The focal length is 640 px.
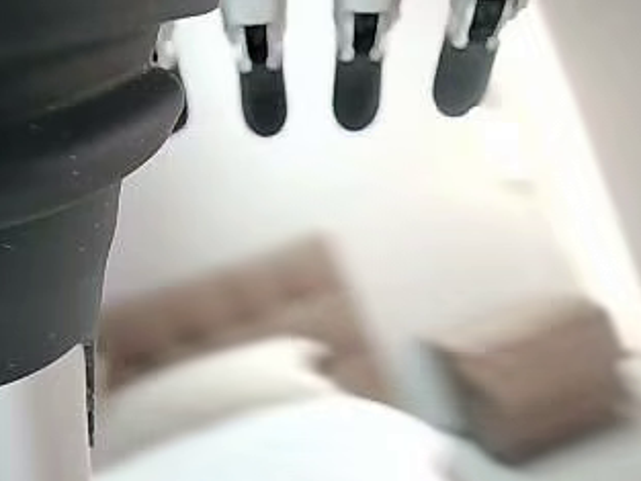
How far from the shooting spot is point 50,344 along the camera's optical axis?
0.210 ft

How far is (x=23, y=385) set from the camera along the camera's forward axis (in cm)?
6.3

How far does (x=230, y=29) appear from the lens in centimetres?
15.4

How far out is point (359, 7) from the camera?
150mm

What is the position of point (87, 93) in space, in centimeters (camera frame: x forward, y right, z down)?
(5.7, -2.1, -1.3)

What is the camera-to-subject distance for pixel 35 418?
2.60 inches

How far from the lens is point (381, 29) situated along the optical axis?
15.9 cm

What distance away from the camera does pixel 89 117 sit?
0.057 meters

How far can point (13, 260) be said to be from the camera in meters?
0.056

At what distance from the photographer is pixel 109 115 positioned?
5.9 cm

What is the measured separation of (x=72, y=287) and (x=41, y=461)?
0.022 metres

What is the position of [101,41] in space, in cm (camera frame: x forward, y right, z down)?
(5.6, -1.9, -1.7)

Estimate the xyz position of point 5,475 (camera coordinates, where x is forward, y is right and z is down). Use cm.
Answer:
(6.6, -3.4, 2.6)
